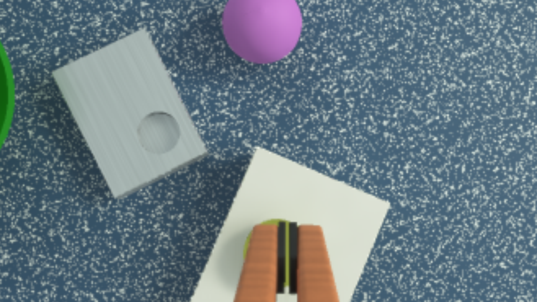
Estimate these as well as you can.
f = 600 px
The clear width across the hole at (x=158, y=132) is 2.3 centimetres.
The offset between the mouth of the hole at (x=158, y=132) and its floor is 0.8 centimetres.
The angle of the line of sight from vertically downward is 6 degrees.
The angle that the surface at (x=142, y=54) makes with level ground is 0 degrees.
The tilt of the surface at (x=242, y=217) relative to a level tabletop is 0 degrees.
